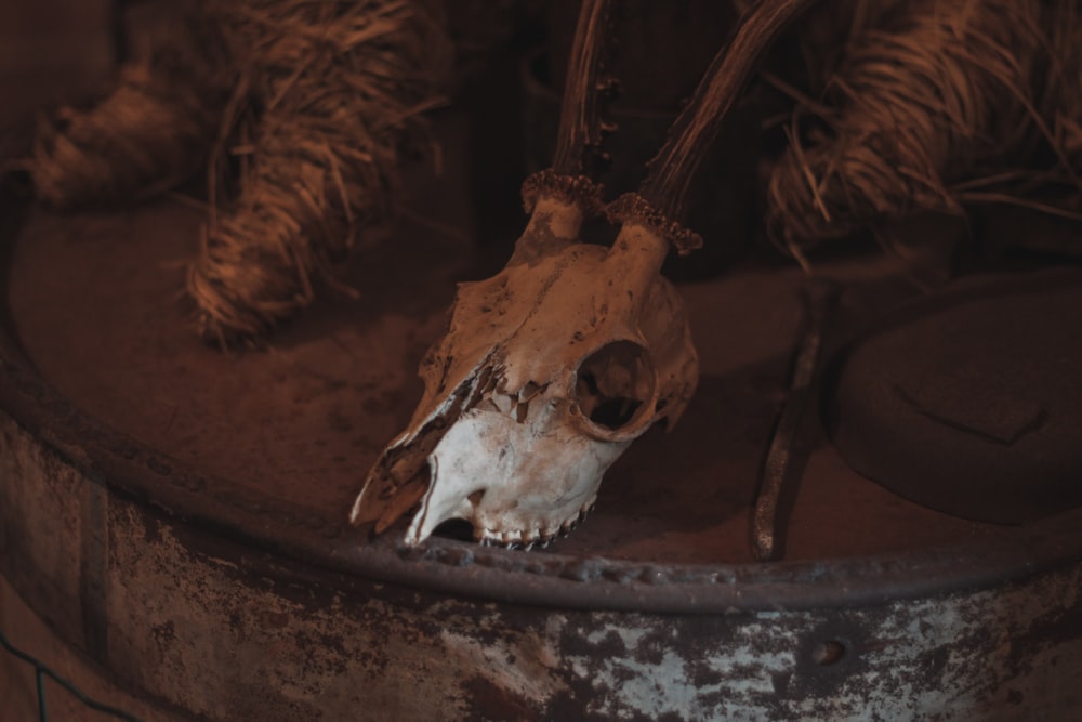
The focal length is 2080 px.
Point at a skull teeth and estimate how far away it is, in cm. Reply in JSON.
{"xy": [532, 537], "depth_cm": 88.5}
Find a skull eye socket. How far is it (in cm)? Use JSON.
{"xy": [615, 389], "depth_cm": 92.5}
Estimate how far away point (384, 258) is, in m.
1.18
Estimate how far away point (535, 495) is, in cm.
87.7
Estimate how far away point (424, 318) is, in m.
1.11
